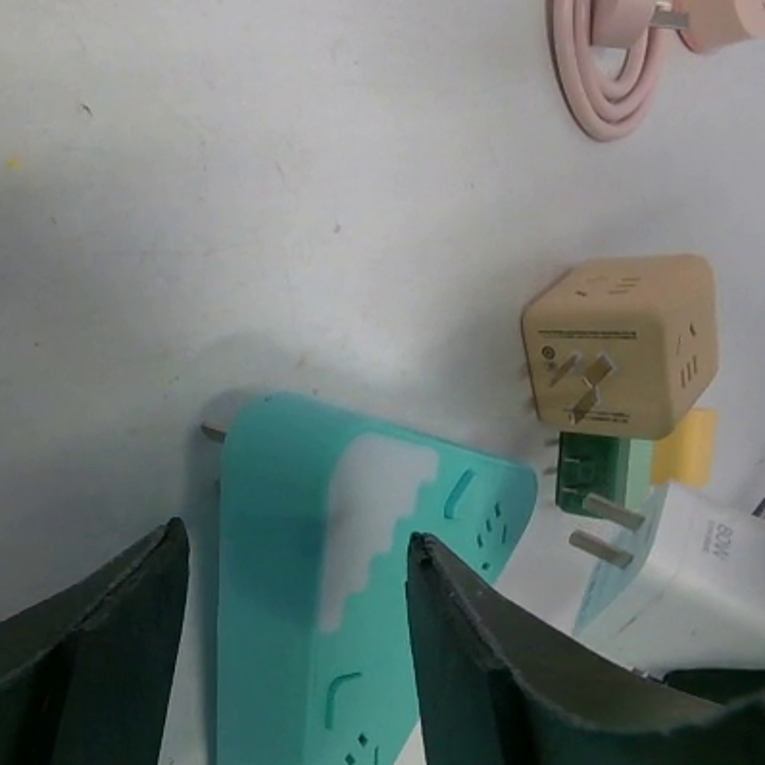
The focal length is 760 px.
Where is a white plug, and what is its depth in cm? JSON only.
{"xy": [698, 587], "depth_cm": 17.8}
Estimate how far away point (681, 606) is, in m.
0.182
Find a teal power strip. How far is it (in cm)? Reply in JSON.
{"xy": [331, 489], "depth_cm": 16.4}
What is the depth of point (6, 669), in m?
0.077
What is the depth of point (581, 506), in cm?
33.4
